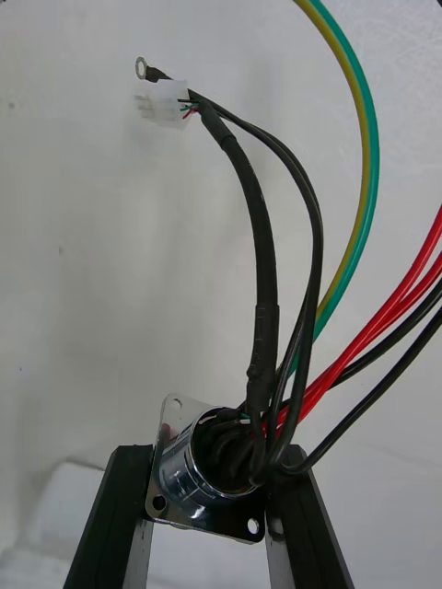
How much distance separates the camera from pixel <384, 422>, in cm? 28.3 cm
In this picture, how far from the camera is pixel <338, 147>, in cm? 20.9 cm
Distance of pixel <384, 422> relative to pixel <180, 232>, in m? 0.216 m
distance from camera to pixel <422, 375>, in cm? 26.3 cm
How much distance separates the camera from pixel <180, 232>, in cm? 23.9 cm
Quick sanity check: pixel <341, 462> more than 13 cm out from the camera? Yes
